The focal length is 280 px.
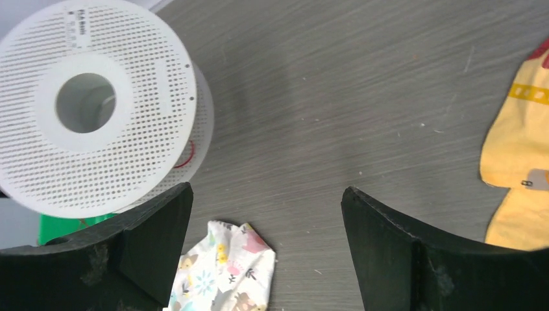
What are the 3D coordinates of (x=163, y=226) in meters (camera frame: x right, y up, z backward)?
(-0.045, -0.029, -0.113)

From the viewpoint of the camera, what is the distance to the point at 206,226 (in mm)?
457

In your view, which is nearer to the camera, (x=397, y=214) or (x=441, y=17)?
(x=397, y=214)

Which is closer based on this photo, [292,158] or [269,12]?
[292,158]

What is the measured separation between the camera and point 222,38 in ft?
1.58

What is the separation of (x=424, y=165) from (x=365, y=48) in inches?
6.37

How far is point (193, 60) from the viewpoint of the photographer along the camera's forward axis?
20.17 inches

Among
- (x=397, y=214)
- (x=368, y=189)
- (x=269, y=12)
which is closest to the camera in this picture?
(x=397, y=214)

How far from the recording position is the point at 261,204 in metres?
0.41

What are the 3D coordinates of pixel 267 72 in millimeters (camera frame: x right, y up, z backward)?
(-10, 126, -427)

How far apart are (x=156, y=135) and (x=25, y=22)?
0.518 feet

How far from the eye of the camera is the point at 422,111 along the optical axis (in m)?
0.32

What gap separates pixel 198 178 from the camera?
476 millimetres

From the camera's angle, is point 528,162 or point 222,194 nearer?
point 528,162

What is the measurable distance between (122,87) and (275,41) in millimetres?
255

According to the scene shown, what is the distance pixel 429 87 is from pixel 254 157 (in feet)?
0.80

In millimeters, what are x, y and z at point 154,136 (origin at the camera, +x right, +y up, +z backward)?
(-100, 16, -233)

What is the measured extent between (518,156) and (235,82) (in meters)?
0.37

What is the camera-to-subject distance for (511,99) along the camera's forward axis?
0.884 feet

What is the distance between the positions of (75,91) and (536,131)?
0.41 metres

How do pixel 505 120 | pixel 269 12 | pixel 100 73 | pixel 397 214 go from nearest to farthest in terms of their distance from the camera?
pixel 397 214 → pixel 100 73 → pixel 505 120 → pixel 269 12

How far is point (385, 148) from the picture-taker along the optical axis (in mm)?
332

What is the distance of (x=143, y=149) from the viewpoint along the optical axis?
0.756ft
